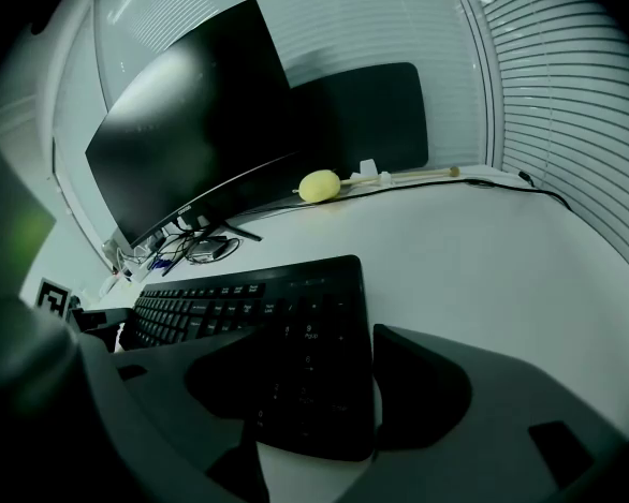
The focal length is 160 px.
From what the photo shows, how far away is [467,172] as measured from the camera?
0.274 metres

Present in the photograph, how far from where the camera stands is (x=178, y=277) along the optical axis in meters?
0.315

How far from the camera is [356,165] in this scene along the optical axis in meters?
0.346

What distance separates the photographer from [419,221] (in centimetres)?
20.4

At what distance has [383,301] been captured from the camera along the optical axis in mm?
140

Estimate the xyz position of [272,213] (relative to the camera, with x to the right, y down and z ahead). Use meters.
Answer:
(-0.105, -0.092, 0.389)

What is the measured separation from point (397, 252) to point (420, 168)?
296 mm

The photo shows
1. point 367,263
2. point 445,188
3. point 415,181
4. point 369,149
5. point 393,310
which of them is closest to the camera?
point 393,310

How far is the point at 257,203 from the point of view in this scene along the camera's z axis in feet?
1.469

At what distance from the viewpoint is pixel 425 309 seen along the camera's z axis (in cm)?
12.0

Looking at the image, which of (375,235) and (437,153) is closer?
(375,235)

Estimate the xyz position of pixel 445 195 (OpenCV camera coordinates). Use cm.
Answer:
(23.2, -9.8, 22.8)

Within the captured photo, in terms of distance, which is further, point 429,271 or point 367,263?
point 367,263

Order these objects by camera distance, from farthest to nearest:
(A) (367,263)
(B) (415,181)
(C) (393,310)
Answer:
1. (B) (415,181)
2. (A) (367,263)
3. (C) (393,310)

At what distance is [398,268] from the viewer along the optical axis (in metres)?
0.161

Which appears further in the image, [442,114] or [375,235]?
[442,114]

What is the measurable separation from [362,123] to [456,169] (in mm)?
233

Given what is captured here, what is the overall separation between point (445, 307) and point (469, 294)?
1.13 inches

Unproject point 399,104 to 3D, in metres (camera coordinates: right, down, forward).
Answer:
(0.175, -0.309, 0.241)

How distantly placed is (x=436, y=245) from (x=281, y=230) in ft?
0.837

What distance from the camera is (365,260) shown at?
18.7 centimetres

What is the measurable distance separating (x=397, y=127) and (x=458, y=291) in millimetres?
349

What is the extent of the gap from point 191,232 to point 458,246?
62.7 centimetres
